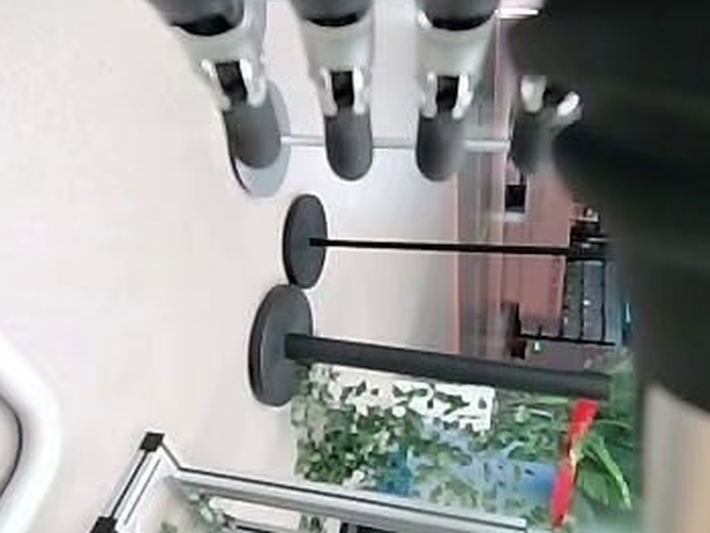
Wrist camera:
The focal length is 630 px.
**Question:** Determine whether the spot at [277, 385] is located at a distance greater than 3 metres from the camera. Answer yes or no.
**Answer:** No.

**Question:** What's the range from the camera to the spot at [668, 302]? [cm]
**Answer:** Approximately 7.2 centimetres.

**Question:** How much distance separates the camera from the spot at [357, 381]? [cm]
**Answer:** Estimated at 150.2 centimetres.

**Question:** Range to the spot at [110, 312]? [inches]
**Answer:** The spot at [110, 312] sits about 38.4 inches away.

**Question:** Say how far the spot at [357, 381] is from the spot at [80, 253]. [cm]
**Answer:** Somewhere around 74.8 centimetres.

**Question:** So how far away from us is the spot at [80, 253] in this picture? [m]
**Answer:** That's 0.923 metres.

